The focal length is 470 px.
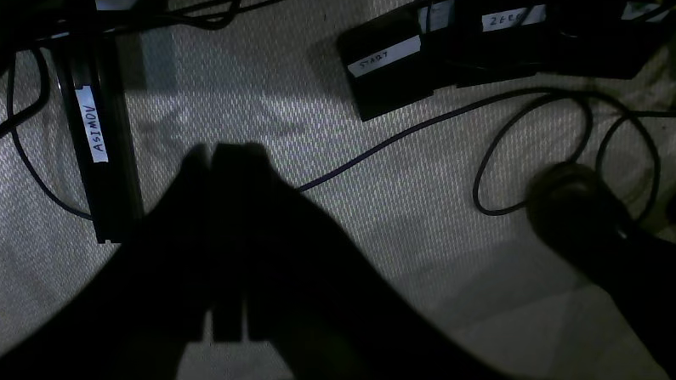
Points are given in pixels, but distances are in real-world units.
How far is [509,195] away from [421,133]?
0.635 ft

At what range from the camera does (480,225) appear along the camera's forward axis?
2.617 feet

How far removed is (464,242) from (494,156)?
155 millimetres

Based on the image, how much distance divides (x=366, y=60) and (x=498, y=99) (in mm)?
204

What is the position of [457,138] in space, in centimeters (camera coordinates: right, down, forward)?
(16.9, -7.4, 71.3)

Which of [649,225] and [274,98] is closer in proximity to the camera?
[274,98]

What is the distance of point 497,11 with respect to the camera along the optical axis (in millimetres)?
593

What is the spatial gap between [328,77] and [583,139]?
39.9 cm

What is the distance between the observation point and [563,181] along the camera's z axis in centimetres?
78.0

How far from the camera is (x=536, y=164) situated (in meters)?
0.761

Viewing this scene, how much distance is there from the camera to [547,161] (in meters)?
0.761

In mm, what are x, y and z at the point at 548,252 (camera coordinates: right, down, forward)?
(349, 107, 854)

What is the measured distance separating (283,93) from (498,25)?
0.897 feet

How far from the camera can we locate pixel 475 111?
2.291 feet

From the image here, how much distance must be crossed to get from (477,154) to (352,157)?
0.187 m

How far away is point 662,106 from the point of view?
0.757 m

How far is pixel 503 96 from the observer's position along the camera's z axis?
69.0cm

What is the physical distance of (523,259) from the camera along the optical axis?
0.850 m

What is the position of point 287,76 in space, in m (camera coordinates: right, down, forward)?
(-0.068, -0.151, 0.616)
